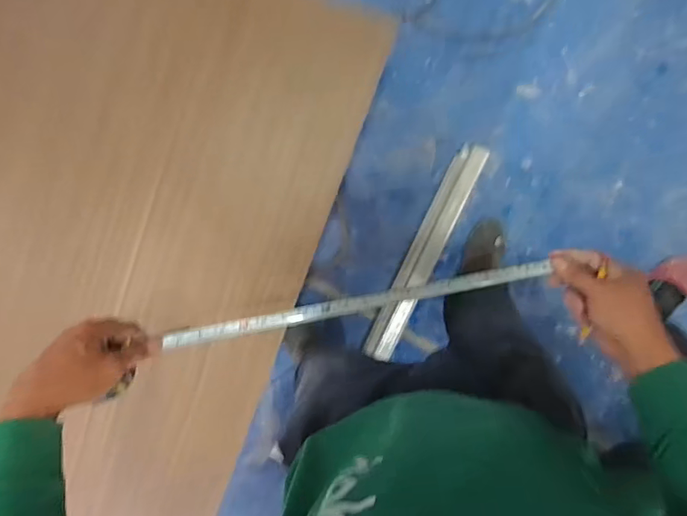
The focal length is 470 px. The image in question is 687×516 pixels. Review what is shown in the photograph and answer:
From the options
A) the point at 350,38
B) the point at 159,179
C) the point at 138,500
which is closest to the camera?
the point at 350,38

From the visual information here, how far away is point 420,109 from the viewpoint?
1380mm

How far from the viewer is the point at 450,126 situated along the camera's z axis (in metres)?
1.381

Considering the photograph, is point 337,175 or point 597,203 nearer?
point 337,175

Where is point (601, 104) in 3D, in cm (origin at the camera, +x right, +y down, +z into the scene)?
(72.4, -43.0, 133.1)

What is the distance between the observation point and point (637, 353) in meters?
0.515

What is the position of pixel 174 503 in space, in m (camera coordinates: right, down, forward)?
(-0.339, 0.492, 0.953)

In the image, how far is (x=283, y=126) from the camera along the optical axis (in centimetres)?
82.3

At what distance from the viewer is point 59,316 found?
90.6 centimetres

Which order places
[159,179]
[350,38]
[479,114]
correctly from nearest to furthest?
[350,38]
[159,179]
[479,114]

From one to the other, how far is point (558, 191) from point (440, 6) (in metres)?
0.624

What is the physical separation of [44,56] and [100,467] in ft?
2.571

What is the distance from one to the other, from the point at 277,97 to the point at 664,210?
3.912 feet

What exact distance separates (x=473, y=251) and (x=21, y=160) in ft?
3.704

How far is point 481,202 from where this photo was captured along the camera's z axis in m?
1.386

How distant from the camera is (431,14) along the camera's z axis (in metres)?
1.344

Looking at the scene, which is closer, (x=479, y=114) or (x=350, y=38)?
(x=350, y=38)

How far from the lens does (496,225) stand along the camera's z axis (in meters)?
1.389

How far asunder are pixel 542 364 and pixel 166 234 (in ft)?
2.166

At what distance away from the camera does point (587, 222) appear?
137.8 centimetres

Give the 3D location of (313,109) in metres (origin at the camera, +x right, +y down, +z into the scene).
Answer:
(-0.051, -0.253, 0.809)

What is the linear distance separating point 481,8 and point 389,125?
1.338ft
